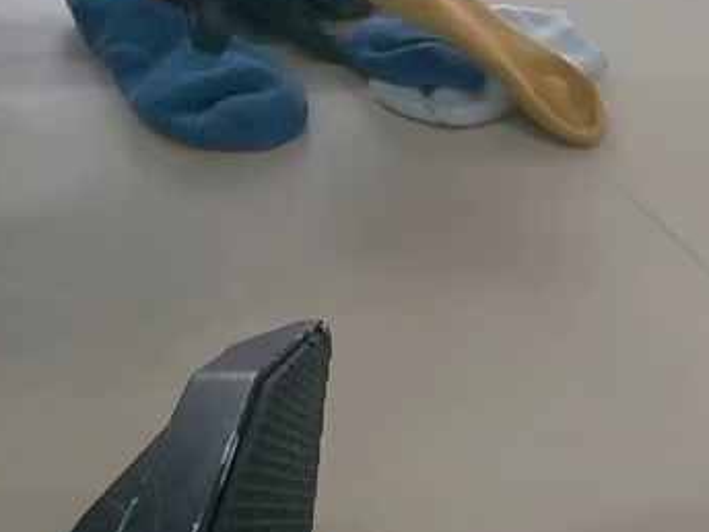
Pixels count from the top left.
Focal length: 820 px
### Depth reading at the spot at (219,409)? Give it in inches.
3.0 inches

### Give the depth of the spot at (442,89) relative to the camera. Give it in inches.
15.5 inches

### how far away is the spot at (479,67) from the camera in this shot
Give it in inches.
15.7 inches

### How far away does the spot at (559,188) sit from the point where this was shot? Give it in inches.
14.4 inches

